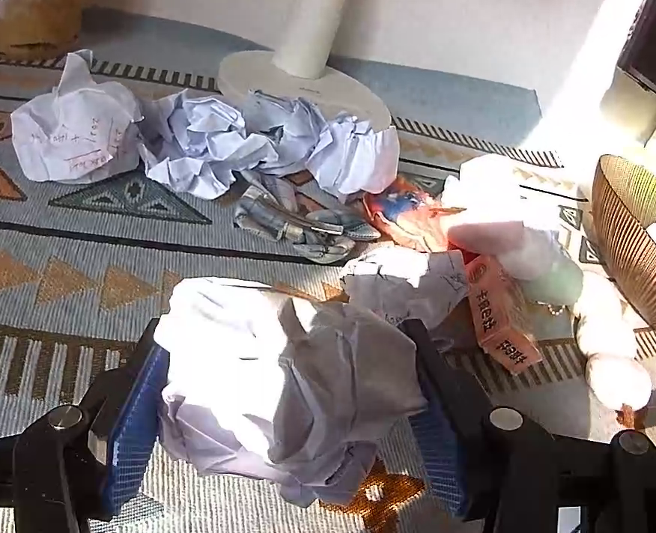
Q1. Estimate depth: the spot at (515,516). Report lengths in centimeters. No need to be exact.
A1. about 6 cm

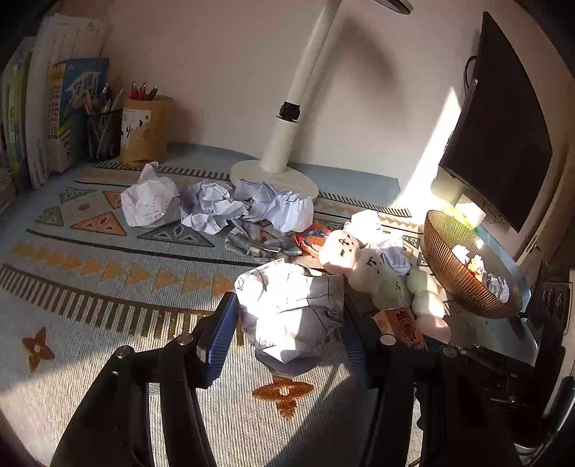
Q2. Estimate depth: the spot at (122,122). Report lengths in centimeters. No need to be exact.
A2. about 26 cm

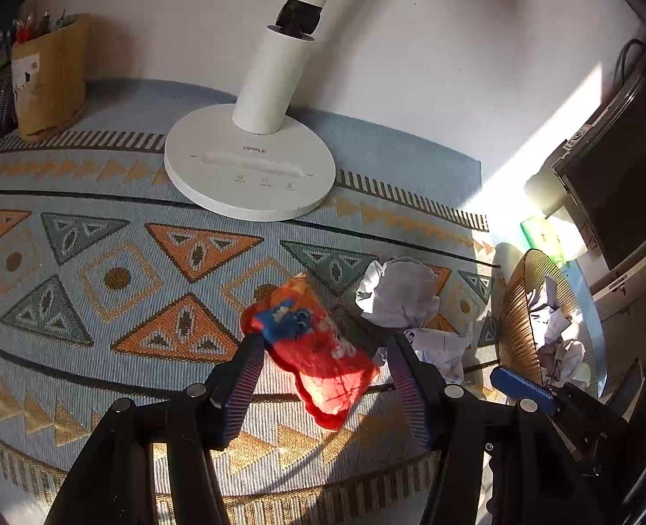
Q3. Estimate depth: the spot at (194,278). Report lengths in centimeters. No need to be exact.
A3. about 15 cm

